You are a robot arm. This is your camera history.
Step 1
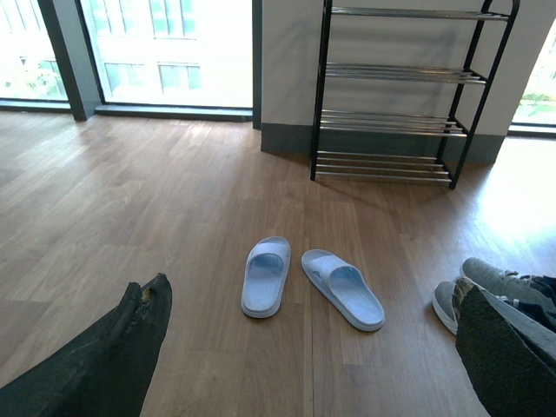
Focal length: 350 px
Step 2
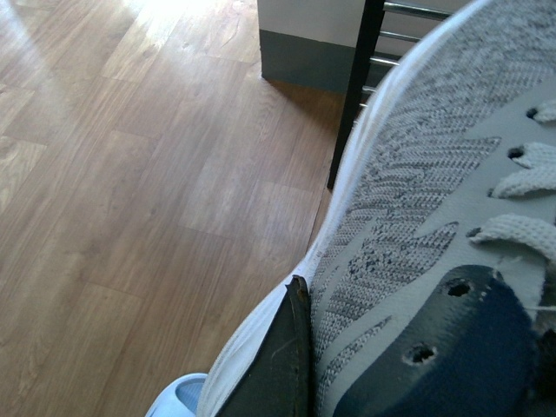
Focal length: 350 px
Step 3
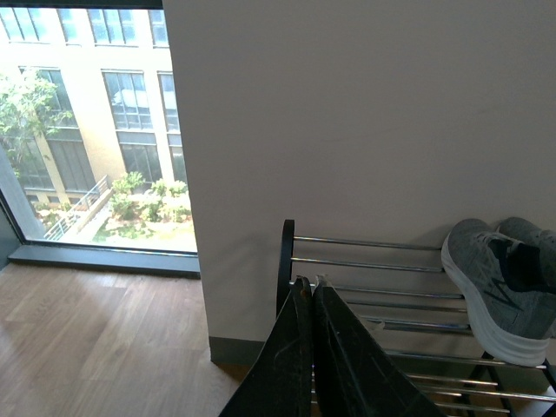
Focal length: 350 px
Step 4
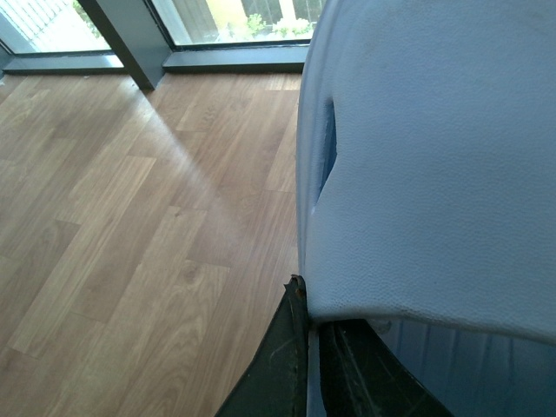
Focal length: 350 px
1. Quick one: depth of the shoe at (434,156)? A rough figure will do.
69 mm.
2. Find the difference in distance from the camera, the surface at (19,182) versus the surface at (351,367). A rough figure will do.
990 mm.
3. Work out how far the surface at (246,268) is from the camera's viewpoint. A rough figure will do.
680 mm.
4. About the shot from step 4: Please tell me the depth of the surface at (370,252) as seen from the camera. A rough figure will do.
71 mm.
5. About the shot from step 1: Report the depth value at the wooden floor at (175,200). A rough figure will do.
1067 mm.
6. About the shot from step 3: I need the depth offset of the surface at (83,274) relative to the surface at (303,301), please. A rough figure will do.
1154 mm.
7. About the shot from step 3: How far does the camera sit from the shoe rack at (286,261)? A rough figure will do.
532 mm.
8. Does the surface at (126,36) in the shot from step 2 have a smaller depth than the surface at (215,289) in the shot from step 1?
No.
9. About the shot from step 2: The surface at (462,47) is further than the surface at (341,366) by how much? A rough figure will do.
48 mm.
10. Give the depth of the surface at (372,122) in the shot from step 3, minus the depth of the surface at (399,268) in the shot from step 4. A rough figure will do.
433 mm.
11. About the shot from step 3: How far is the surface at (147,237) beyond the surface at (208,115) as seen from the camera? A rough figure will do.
703 mm.
